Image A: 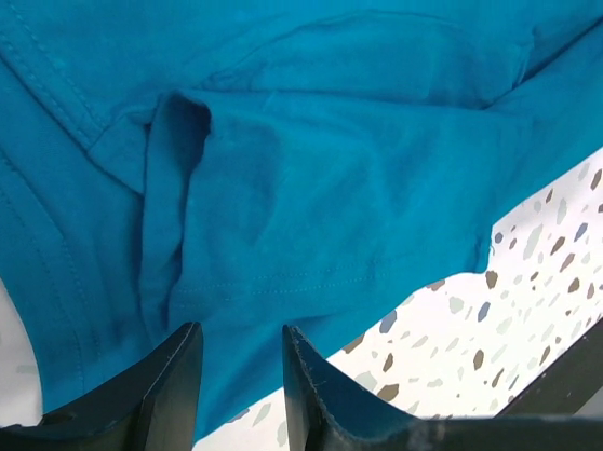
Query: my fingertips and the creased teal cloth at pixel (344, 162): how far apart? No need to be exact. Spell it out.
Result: Eight centimetres.
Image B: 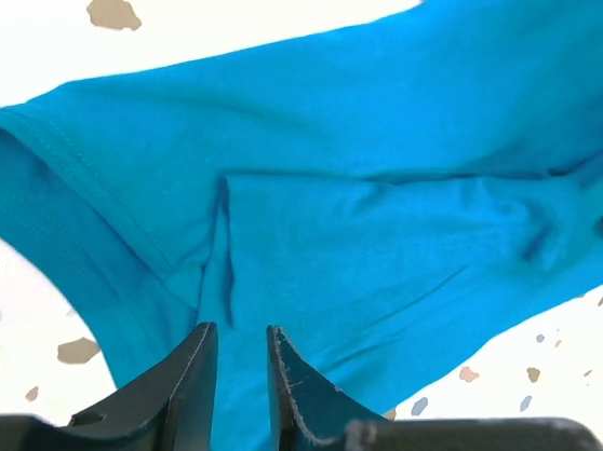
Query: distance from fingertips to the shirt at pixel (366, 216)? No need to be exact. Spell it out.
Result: Ten centimetres.
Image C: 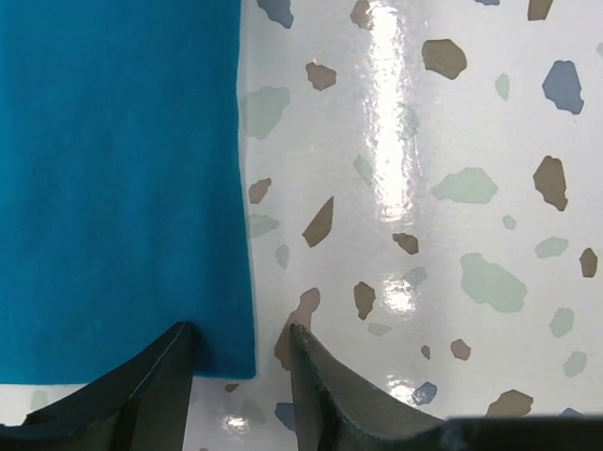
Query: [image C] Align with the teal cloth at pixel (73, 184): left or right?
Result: Left.
